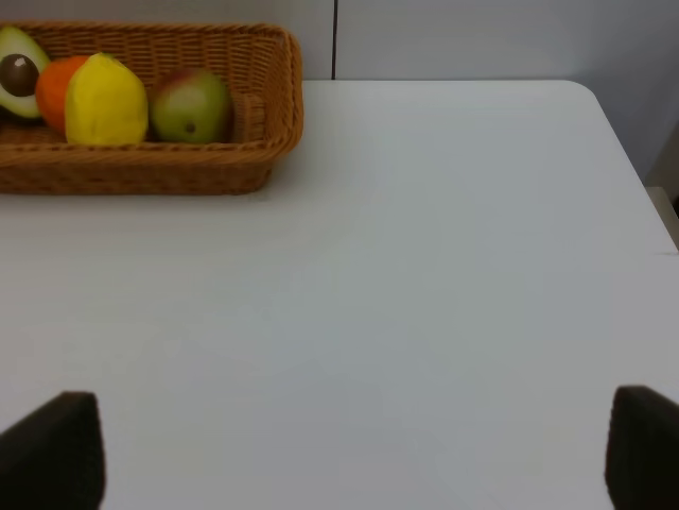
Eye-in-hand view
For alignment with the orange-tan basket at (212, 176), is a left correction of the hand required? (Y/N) Y
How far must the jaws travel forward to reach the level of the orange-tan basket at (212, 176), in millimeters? 418 mm
